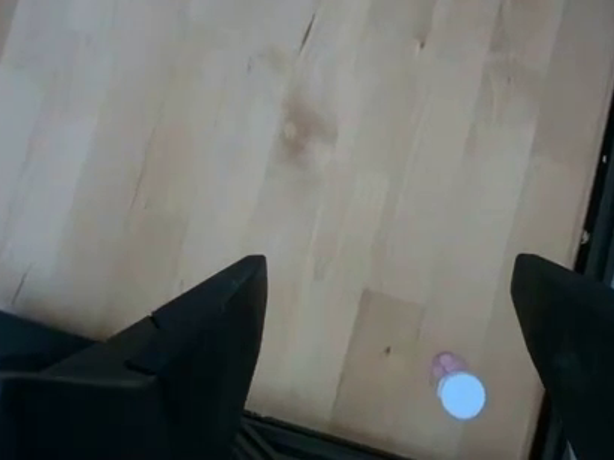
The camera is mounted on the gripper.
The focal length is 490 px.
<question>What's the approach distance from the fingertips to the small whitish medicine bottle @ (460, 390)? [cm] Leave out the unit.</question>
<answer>13.9</answer>
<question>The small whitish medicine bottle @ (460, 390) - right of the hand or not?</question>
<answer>Yes</answer>
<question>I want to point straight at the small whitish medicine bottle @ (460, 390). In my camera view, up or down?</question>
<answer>down</answer>
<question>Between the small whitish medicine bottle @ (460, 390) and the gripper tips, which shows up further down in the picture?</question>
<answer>The small whitish medicine bottle @ (460, 390)</answer>
